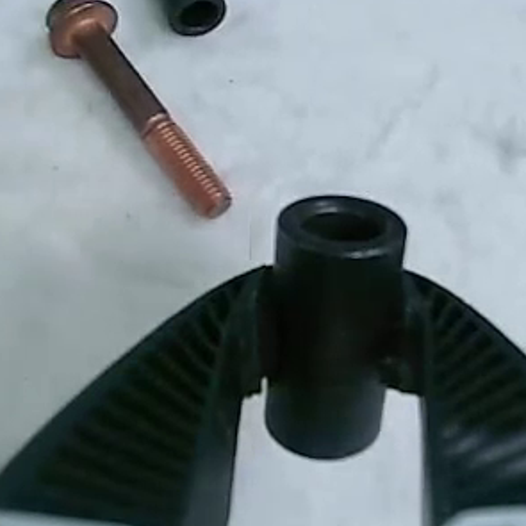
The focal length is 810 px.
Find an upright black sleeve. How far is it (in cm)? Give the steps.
Position in the image: (334, 321)
Edges: (326, 197), (348, 455)
Span in pixels = √((348 - 326)² + (455 - 197)²) = 259 px
Real span ≈ 4.1 cm
Depth = focal length · real span / span in pixels = 810 · 4.1 / 259 = 12.8 cm
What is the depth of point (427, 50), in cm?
24.7
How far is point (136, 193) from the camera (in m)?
0.207
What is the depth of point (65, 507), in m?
0.082
